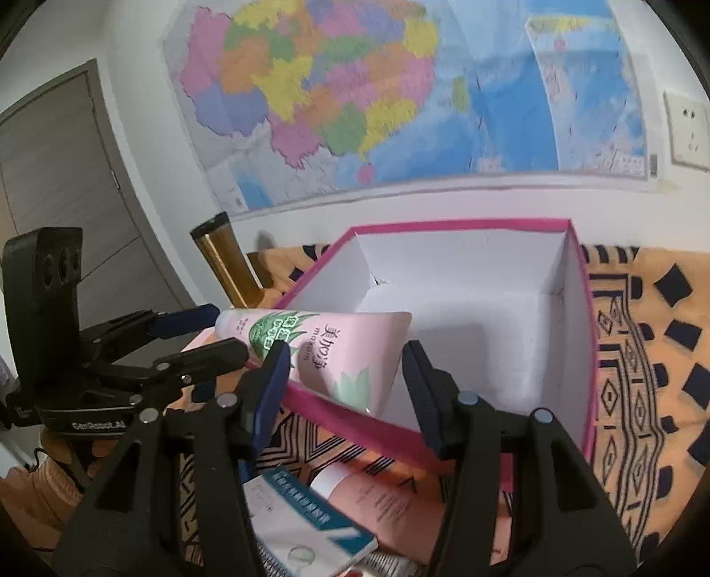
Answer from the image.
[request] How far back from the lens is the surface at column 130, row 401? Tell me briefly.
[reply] Estimated at 8.1 cm.
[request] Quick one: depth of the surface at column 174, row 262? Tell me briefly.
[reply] It's 125.6 cm away.
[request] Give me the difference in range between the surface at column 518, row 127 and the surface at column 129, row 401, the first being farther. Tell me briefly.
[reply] By about 14.9 cm.
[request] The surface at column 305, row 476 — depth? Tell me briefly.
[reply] It's 21.5 cm away.
